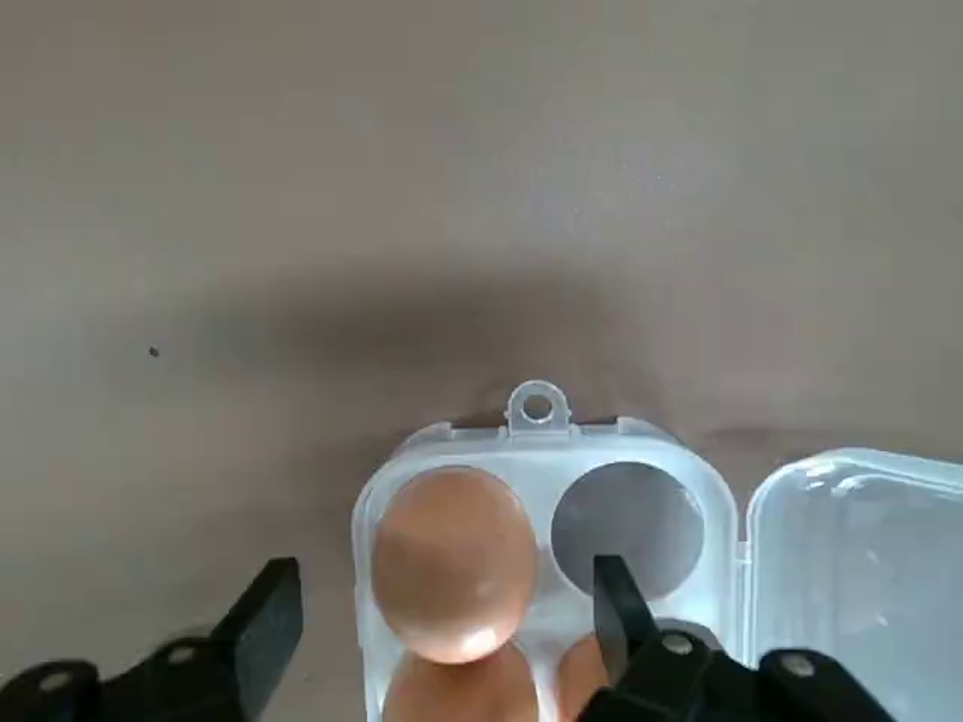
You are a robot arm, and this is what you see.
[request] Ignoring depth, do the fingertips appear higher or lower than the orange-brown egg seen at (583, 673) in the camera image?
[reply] higher
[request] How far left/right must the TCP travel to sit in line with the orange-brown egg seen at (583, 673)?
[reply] right 3.5 centimeters
